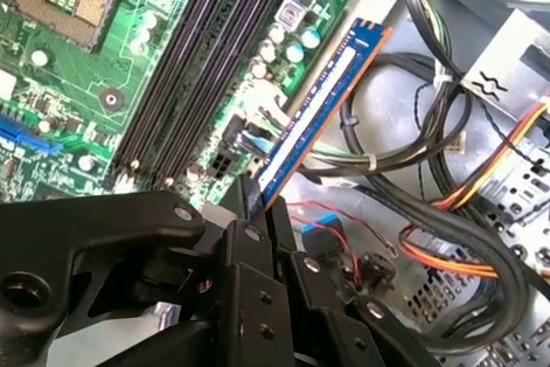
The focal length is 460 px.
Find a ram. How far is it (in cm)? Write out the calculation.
Location: (322, 106)
Edges: (262, 197), (374, 22)
Size in the image = sqrt((374 - 262)^2 + (197 - 22)^2) = 208 px
True size ≈ 6.3 cm
Depth = focal length * true size / size in the image = 460 * 6.3 / 208 = 13.9 cm
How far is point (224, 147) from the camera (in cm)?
24.8
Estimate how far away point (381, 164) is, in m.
0.20
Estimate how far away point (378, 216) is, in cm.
28.3
